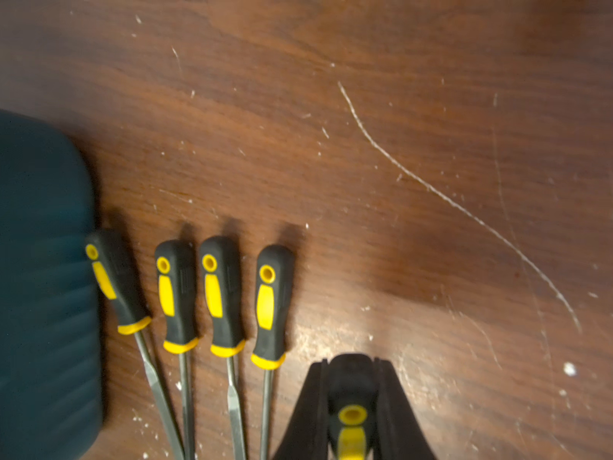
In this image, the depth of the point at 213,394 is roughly 17.0 centimetres.
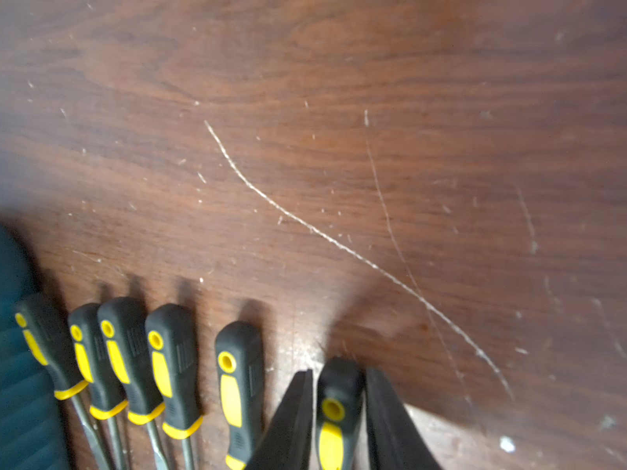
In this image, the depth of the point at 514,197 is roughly 7.4 centimetres.
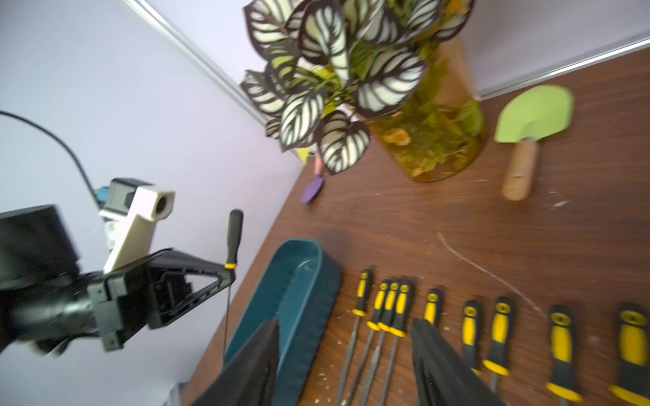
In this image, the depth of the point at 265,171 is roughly 79.2 centimetres.
